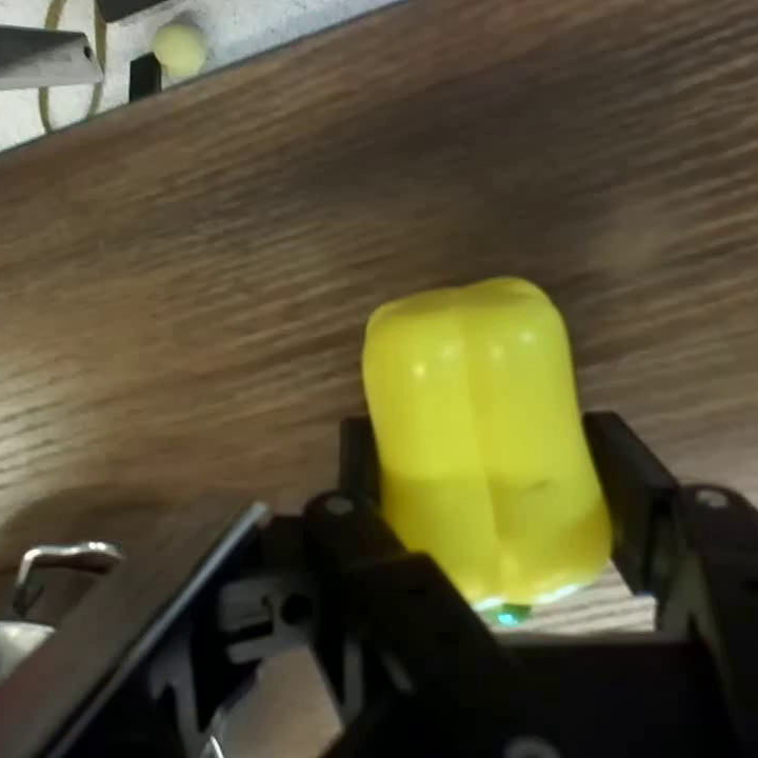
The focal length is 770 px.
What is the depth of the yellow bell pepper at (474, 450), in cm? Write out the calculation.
Real size ~ 3.6 cm
Edges: (380, 472), (581, 426)
Size in pixels = sqrt((581 - 380)**2 + (472 - 426)**2) = 206 px
Distance = focal length * real size / size in pixels = 770 * 3.6 / 206 = 13.5 cm
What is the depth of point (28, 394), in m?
0.188
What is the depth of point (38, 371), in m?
0.185
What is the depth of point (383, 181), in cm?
15.9
